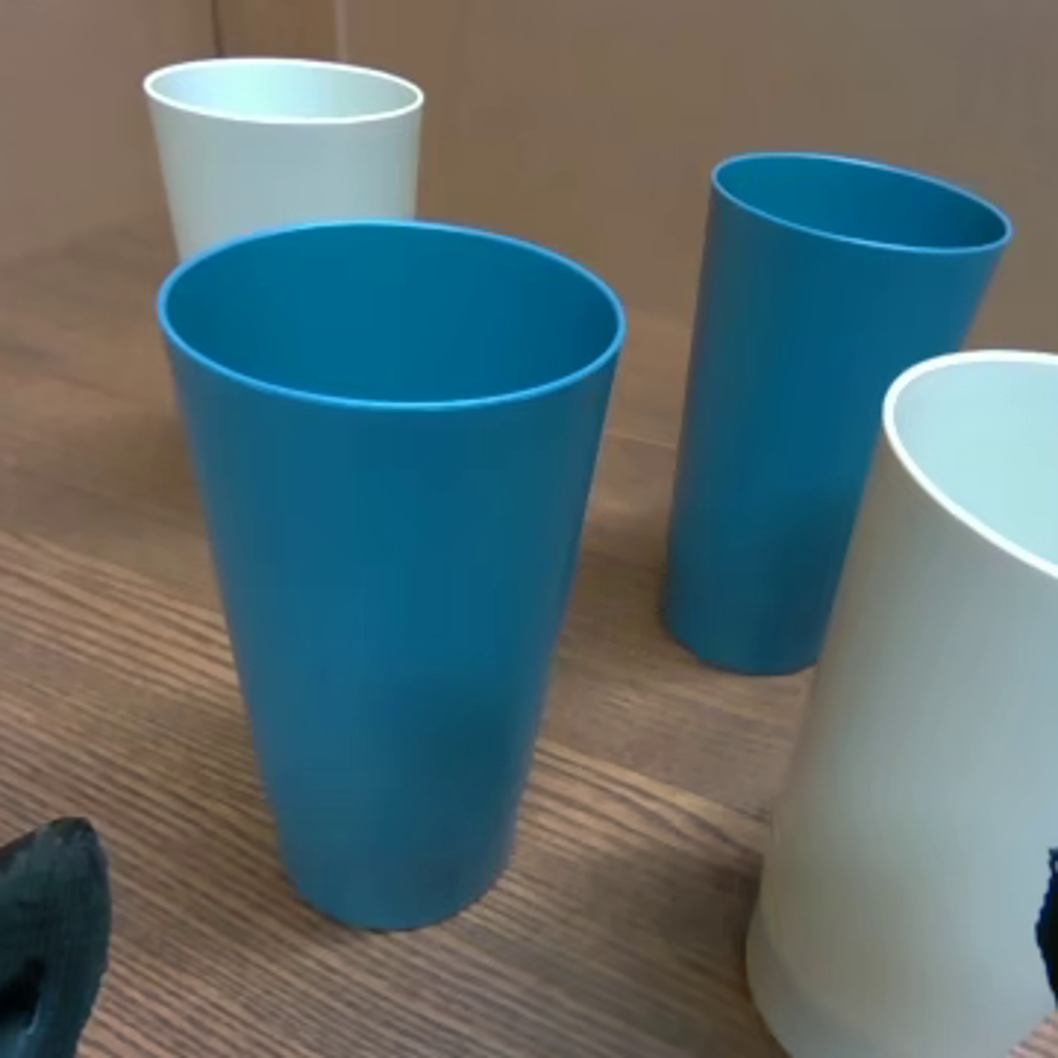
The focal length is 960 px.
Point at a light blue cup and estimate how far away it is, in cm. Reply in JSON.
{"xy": [395, 348], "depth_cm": 23.8}
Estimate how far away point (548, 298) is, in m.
0.22
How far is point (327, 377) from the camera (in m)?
0.23
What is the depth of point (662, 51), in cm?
54.2
